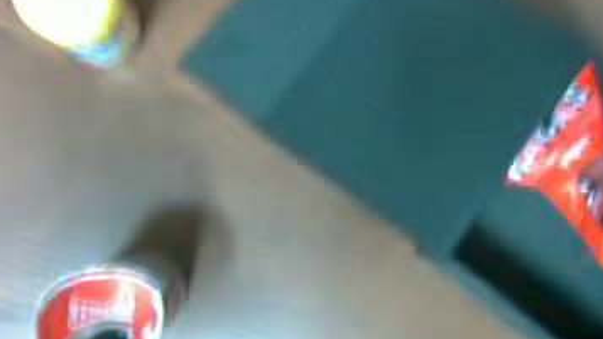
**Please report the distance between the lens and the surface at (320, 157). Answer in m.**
0.445 metres or so.

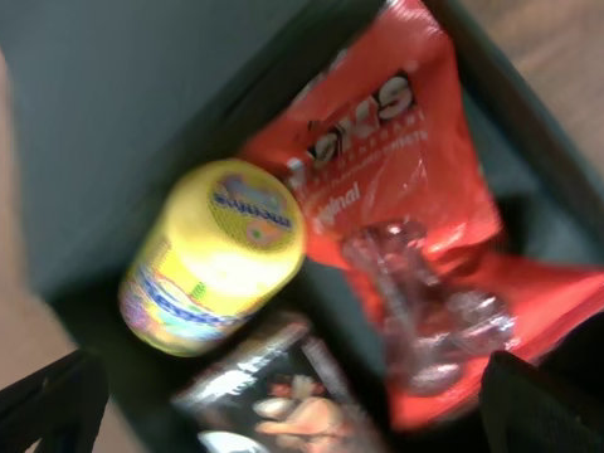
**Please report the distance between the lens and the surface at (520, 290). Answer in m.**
0.149 metres or so.

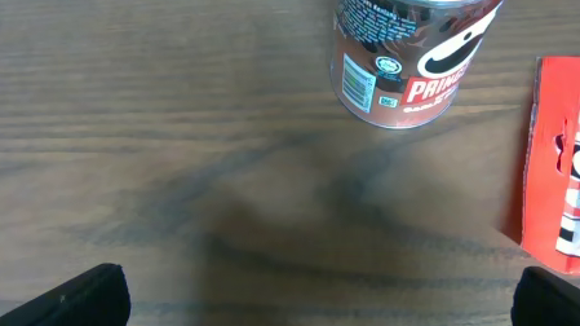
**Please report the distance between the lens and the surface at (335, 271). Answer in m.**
0.192 metres or so.

